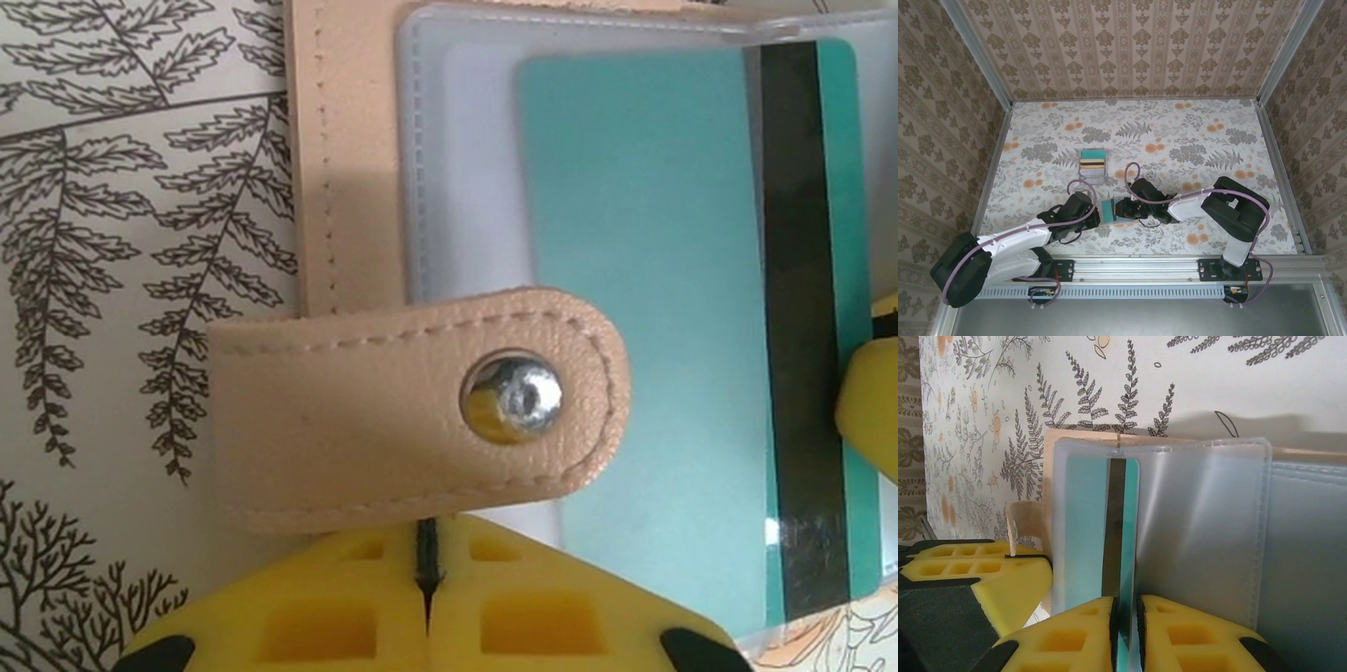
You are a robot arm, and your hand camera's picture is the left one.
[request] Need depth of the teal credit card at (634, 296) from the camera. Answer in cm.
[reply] 10.1 cm
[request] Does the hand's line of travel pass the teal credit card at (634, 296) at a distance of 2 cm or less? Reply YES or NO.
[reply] NO
